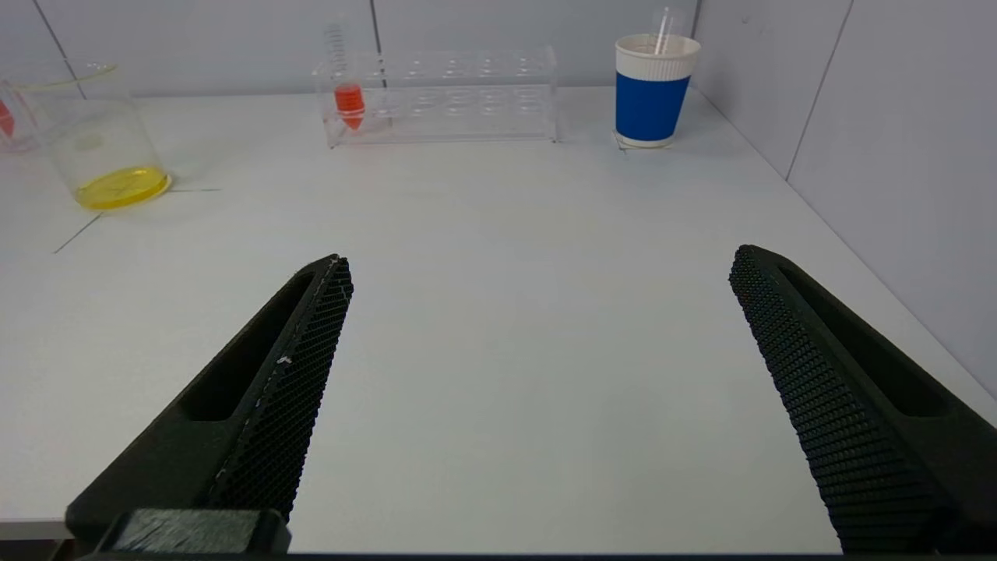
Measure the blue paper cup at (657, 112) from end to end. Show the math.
Physical span ≈ 8.8 cm
Endpoints: (657, 54), (657, 146)
Span in pixels = 146 - 54 = 92 px
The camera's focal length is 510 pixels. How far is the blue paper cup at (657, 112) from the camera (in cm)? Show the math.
Distance = focal length × physical span / span in pixels = 510 × 8.8 / 92 = 48.8 cm
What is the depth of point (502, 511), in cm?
22.0
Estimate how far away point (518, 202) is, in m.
0.430
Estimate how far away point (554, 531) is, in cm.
21.3
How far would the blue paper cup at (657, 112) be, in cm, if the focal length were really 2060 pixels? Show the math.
Distance = focal length × physical span / span in pixels = 2060 × 8.8 / 92 = 197.0 cm
